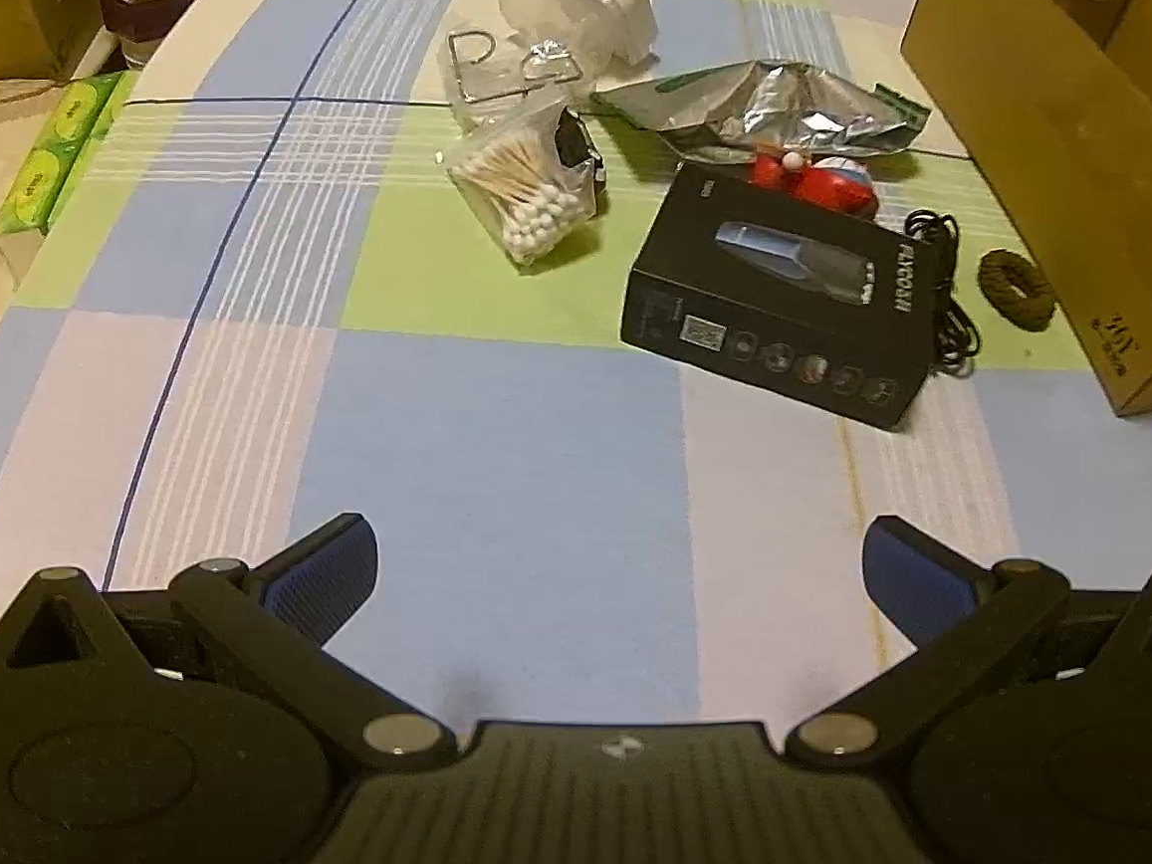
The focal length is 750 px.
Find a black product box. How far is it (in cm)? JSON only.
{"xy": [791, 308], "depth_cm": 28.4}
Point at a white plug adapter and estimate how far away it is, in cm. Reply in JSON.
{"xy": [606, 9], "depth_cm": 40.2}
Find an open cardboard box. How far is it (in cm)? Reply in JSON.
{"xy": [1129, 148], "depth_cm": 30.0}
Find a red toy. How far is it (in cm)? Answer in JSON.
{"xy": [825, 183], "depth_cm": 34.6}
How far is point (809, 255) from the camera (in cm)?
30.3
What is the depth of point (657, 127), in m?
0.364
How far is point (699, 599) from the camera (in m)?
0.254
